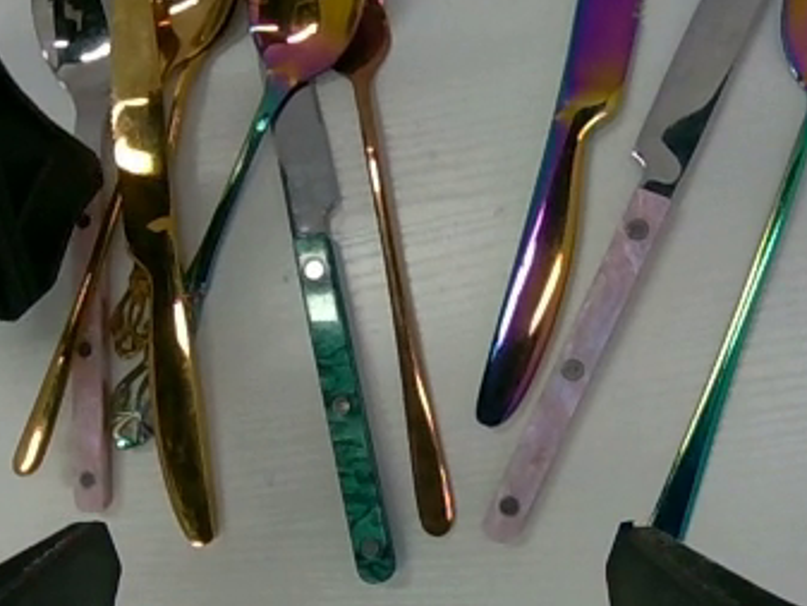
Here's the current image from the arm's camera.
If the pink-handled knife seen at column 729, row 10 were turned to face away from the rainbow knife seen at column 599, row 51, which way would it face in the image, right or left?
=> right
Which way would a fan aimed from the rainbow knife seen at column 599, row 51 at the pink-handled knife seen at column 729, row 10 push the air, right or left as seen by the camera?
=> right
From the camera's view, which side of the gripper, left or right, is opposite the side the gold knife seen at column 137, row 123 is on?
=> right
